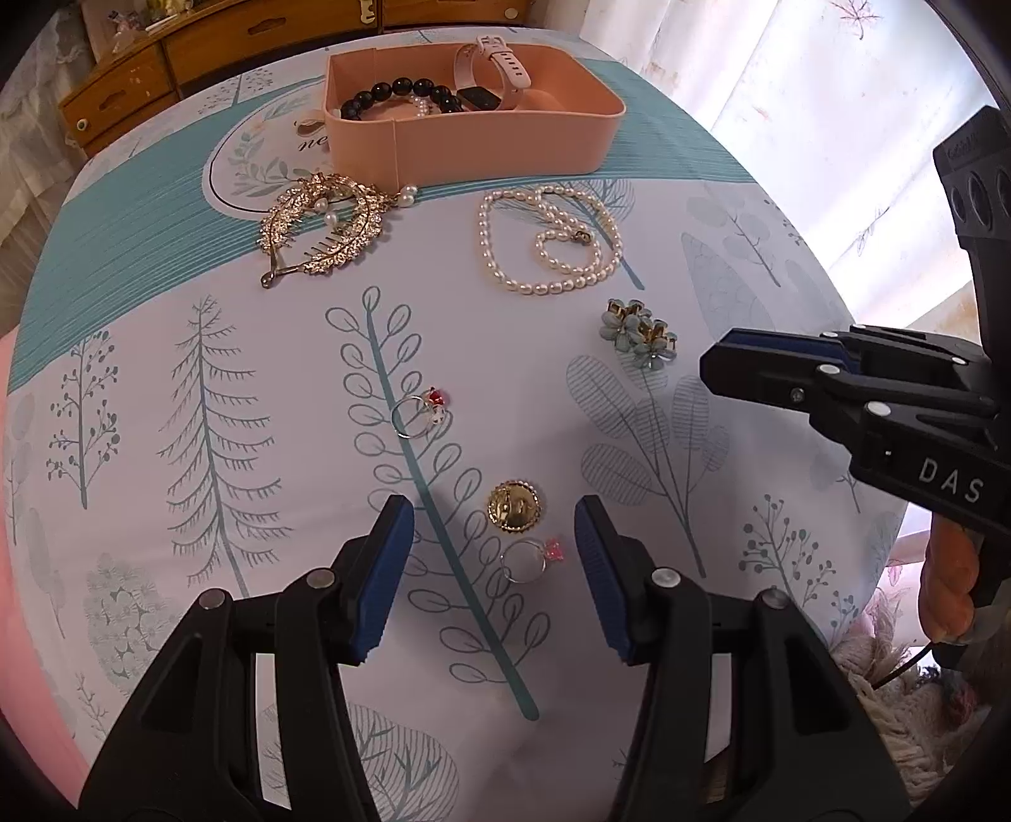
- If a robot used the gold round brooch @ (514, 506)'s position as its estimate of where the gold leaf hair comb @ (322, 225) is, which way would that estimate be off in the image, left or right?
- right
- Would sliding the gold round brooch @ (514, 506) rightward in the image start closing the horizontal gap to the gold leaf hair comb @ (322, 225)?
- no
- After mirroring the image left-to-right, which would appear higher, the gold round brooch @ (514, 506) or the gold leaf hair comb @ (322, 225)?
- the gold leaf hair comb
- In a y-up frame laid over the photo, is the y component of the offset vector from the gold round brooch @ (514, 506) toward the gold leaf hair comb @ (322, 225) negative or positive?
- positive
